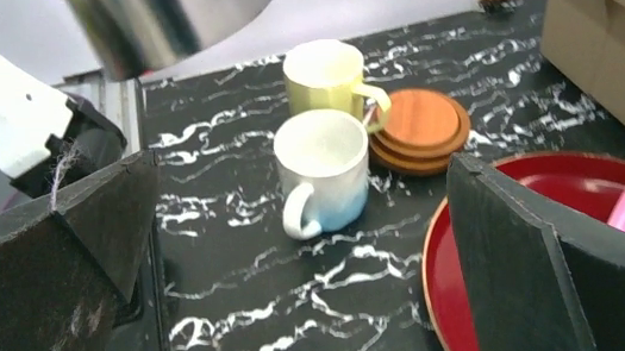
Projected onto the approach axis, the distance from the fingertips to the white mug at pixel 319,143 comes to 20.3cm.
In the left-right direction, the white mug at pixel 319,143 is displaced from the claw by 0.5cm right.
